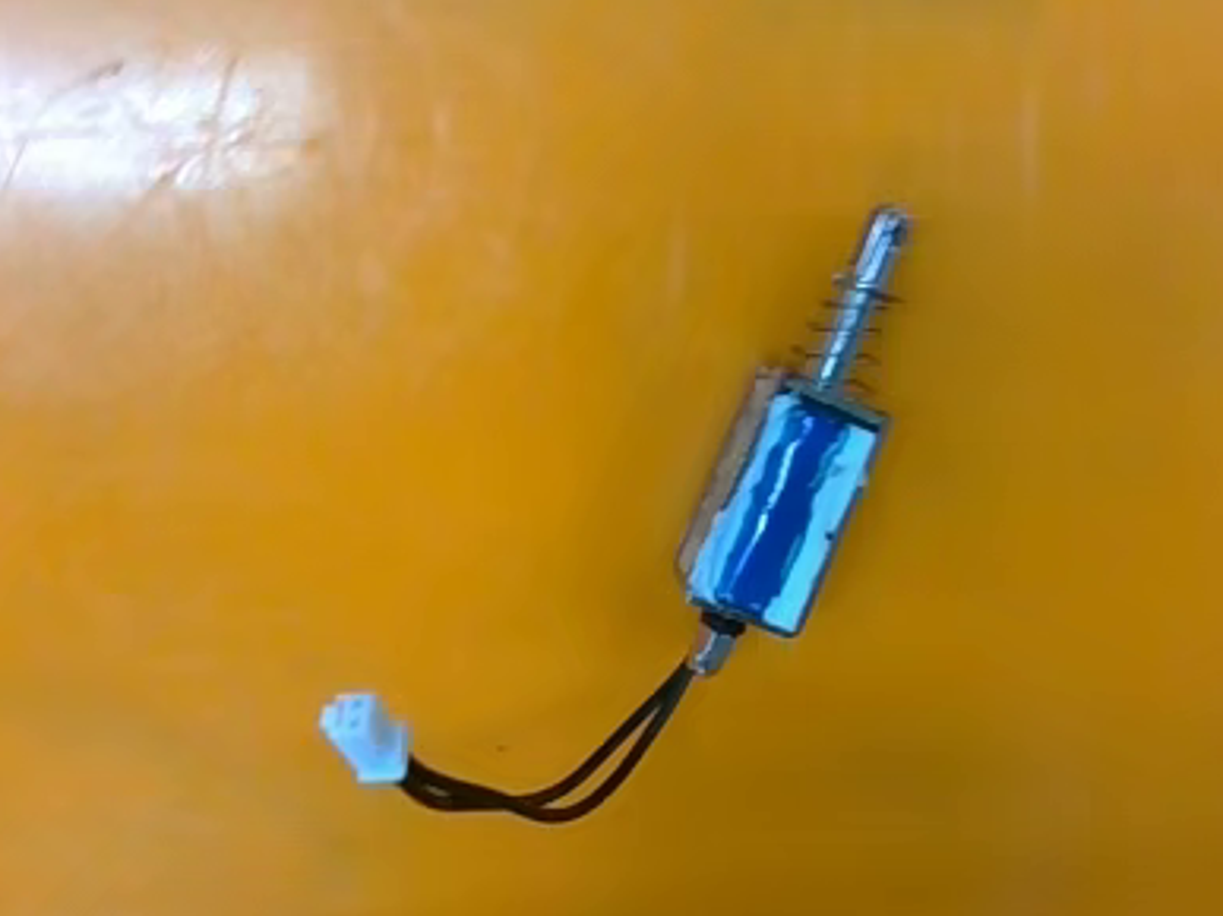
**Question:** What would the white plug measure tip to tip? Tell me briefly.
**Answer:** Based on the photo, the length of the white plug is estimated at 1.4 centimeters.

